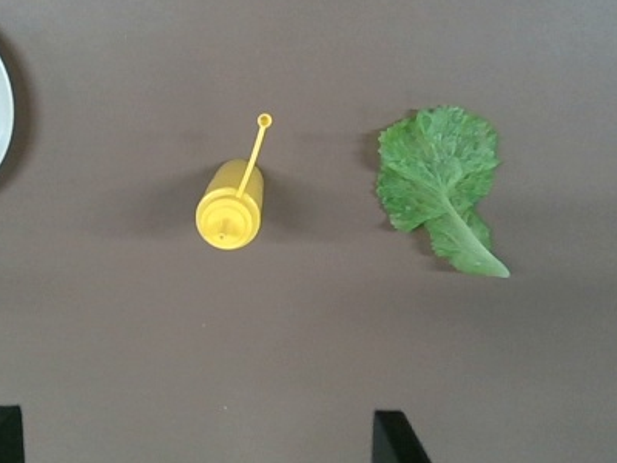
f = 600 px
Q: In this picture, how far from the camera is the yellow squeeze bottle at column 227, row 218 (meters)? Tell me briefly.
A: 0.426 metres.
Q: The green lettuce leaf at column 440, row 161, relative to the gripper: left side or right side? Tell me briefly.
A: Right, judging by the image.
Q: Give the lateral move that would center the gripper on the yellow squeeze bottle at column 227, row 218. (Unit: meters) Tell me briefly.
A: 0.002 metres right or so.
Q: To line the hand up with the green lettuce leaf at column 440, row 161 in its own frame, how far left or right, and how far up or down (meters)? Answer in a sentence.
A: Shift 0.194 metres right and 0.057 metres up.
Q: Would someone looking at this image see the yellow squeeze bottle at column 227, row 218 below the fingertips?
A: No.
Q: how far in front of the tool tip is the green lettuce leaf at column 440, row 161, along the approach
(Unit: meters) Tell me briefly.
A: 0.386 metres forward.
